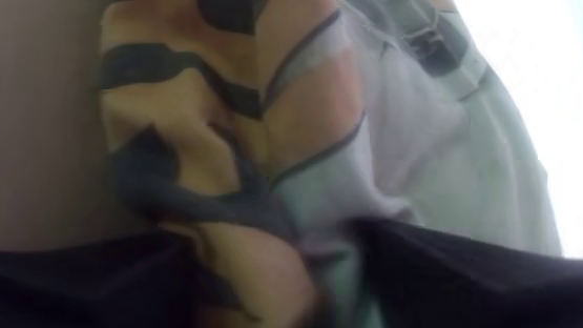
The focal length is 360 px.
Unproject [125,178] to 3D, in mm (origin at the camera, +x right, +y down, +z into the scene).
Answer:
(-39, 4, 78)

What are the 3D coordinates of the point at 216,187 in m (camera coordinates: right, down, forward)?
(-0.017, 0.005, 0.081)

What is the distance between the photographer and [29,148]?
0.07 m

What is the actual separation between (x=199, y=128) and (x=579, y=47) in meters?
0.57

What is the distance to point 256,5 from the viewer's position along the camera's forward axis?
87 millimetres

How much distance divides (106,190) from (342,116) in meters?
0.06

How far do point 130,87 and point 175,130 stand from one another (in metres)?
0.02

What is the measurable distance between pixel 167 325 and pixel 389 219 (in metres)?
0.06

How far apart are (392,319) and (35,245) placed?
0.09 metres

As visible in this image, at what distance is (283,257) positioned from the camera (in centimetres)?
8.2

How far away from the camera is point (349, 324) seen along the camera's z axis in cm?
9.0

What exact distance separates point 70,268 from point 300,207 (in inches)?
2.17

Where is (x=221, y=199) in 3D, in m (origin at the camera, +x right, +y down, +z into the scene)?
(-0.016, 0.008, 0.080)

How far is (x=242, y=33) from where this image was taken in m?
0.09

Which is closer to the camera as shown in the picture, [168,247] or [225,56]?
[168,247]

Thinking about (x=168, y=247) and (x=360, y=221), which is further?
(x=360, y=221)

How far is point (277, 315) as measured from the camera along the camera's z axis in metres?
0.08

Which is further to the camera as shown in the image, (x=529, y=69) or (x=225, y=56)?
(x=529, y=69)

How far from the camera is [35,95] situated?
7.2 cm

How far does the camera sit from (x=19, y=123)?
6.8 cm

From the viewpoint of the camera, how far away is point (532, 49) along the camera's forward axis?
448mm
